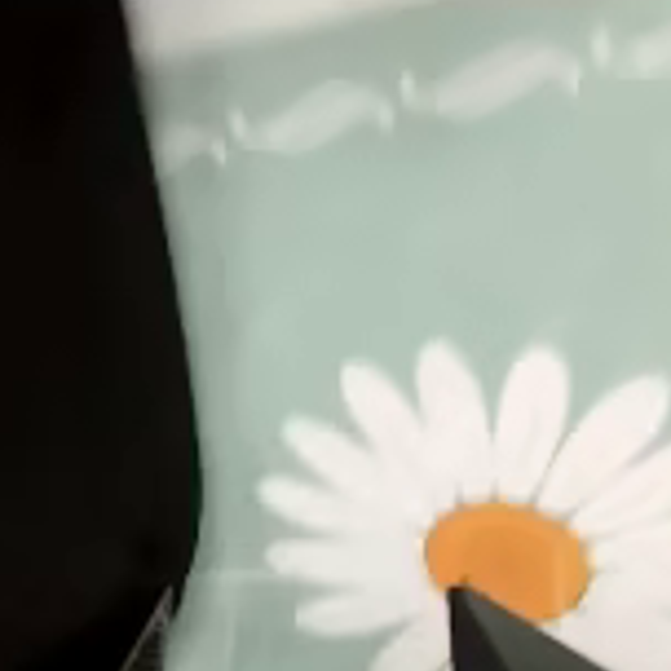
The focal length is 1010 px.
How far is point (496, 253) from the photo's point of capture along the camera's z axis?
21.4cm

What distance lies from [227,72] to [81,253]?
54mm

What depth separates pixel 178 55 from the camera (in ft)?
0.695

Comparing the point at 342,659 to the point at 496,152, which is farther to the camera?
the point at 342,659

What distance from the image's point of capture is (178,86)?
0.704ft

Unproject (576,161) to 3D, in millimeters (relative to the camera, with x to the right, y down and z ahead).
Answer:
(47, -34, 201)

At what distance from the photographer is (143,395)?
0.815 feet

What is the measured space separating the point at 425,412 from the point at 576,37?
8.7 cm

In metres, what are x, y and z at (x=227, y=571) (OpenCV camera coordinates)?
(-0.030, 0.065, 0.272)

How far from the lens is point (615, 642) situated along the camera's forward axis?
0.247 metres

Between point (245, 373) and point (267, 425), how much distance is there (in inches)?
0.61

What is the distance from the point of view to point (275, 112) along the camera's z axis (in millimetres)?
212

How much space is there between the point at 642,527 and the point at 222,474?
10.4 centimetres

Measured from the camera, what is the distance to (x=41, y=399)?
0.786 feet

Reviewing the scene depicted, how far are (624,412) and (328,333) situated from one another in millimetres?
67

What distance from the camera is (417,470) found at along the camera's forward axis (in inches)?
9.56

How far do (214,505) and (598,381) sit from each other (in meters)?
0.106

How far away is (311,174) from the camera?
0.216 meters

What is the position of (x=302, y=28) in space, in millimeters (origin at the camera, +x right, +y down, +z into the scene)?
(-7, -60, 203)
